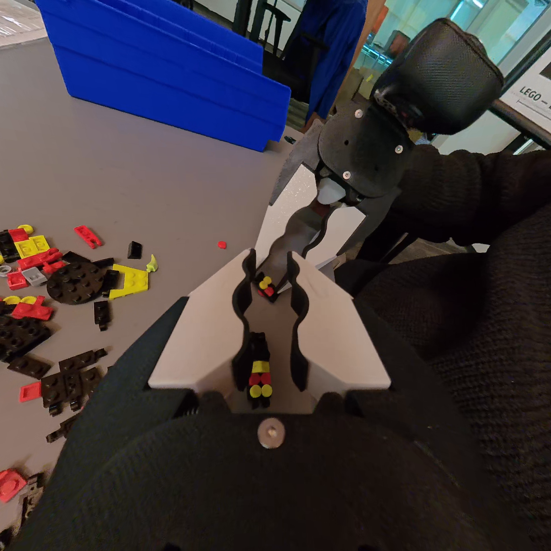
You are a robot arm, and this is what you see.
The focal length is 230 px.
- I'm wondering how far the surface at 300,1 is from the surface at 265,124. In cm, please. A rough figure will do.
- As the crow flies, the surface at 265,124 to the surface at 300,1 is 557 cm.
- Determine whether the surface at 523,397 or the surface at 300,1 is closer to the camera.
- Between the surface at 523,397 and the surface at 300,1, the one closer to the camera is the surface at 523,397.
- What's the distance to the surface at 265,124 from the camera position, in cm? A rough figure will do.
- The surface at 265,124 sits 36 cm from the camera.
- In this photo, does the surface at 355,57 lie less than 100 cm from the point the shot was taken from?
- no
